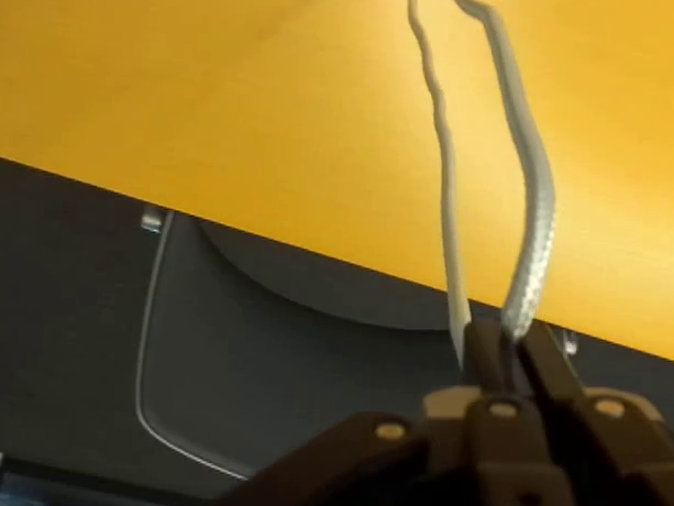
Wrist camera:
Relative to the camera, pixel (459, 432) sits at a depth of 12.7 cm.
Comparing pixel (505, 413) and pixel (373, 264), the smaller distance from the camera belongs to pixel (505, 413).
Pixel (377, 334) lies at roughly 108.1 cm from the camera.
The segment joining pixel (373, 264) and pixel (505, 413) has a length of 79.0 cm.
